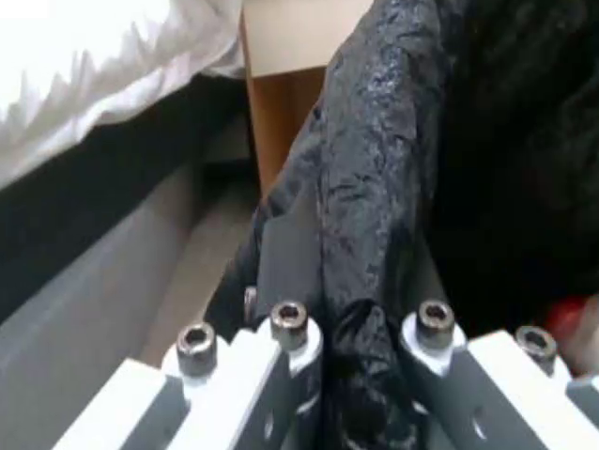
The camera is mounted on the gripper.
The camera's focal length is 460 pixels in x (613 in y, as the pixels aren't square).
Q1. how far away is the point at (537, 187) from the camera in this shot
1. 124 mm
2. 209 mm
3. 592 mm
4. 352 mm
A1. 2

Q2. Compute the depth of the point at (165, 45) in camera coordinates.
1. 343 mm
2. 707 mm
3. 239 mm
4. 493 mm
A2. 2

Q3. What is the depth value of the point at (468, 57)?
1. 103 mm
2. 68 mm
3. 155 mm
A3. 3

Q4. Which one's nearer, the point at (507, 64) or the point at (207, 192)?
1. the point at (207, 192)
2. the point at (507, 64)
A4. 2

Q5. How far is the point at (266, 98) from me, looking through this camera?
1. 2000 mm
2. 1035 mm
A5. 2

